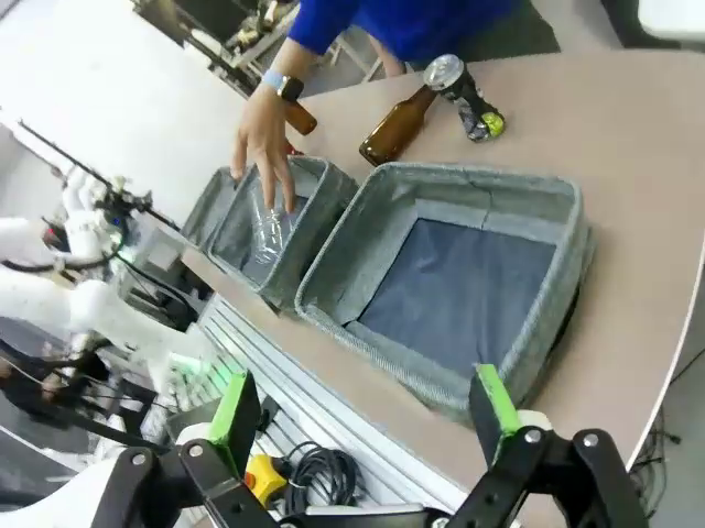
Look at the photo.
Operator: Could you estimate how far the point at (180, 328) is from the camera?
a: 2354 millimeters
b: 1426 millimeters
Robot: a: 2354 millimeters
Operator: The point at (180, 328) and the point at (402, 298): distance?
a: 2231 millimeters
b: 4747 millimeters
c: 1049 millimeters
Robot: a: 2231 millimeters
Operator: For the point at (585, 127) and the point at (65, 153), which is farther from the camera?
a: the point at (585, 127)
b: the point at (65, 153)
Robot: b: the point at (65, 153)
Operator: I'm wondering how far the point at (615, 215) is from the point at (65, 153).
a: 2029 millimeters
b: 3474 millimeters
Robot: a: 2029 millimeters
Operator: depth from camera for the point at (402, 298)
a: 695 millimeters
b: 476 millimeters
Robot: b: 476 millimeters
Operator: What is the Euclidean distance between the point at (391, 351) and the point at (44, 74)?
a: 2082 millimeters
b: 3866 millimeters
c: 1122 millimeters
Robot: a: 2082 millimeters
